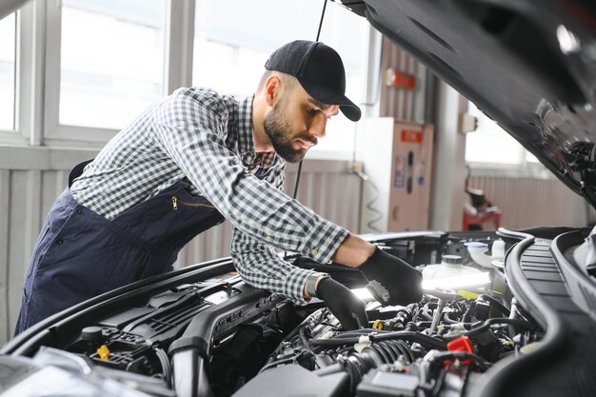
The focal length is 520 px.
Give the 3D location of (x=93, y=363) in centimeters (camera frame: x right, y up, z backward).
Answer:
(-35, -28, -90)

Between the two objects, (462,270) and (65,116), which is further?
(65,116)

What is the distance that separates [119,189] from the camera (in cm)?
148

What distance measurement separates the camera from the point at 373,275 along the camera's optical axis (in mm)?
1186

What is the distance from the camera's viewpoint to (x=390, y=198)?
160 inches

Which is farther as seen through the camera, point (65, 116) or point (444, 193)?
point (444, 193)

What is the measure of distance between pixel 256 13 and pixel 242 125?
204cm

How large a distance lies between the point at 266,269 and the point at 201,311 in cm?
29

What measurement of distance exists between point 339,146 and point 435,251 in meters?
2.36

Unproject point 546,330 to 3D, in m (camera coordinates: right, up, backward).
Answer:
(0.40, -0.21, -0.83)

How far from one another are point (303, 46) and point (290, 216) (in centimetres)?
64

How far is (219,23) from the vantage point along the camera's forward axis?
3207mm

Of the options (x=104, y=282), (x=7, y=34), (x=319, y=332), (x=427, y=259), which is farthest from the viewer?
(x=7, y=34)

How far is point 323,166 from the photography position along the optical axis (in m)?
3.84

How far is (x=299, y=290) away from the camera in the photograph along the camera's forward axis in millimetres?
1360

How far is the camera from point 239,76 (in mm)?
3438

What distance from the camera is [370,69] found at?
14.0 feet

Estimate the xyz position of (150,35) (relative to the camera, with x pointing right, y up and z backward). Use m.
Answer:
(-0.81, 0.90, -2.89)

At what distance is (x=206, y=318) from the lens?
1.11 m

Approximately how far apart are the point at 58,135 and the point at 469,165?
4168 mm

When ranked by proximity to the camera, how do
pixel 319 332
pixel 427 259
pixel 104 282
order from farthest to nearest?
pixel 427 259
pixel 104 282
pixel 319 332

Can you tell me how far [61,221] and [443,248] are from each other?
4.36ft

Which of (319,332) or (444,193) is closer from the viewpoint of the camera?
(319,332)
